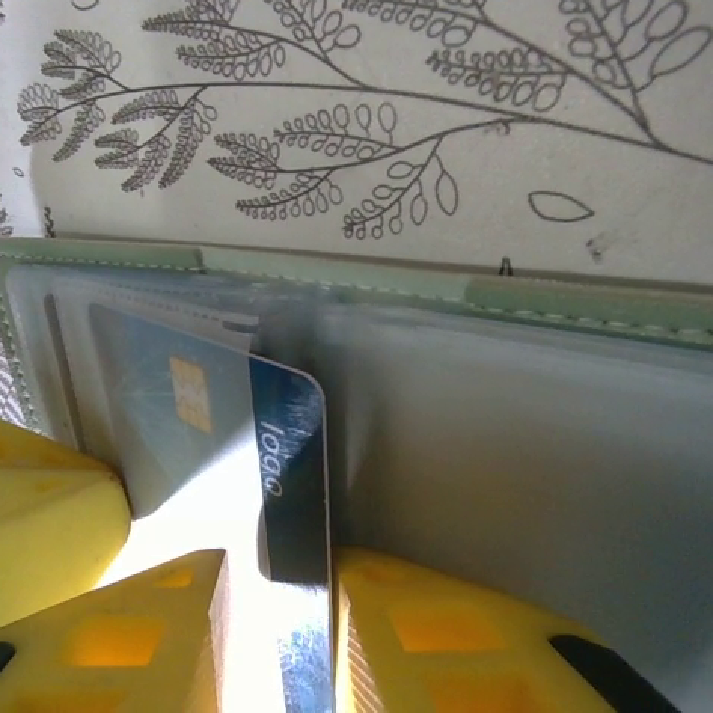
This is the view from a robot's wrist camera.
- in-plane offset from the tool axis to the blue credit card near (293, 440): right by 0.2 centimeters, then up by 2.4 centimeters
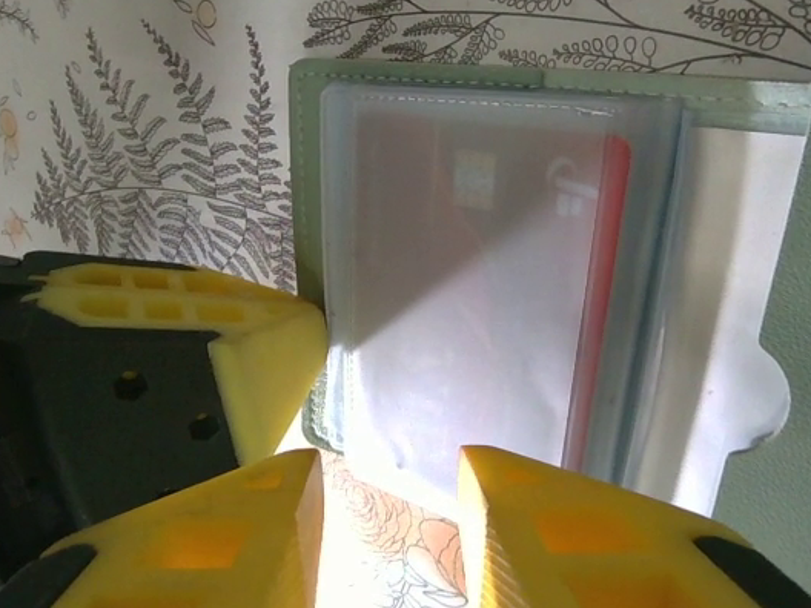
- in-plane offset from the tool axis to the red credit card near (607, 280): right by 3.8 centimeters, then up by 2.2 centimeters
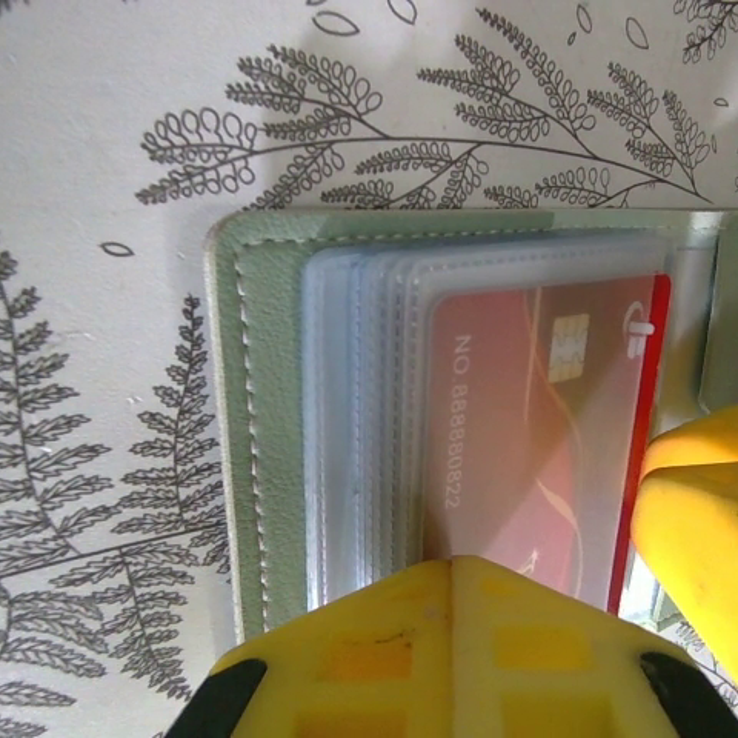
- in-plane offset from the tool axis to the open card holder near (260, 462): left by 2.8 centimeters, then up by 2.3 centimeters
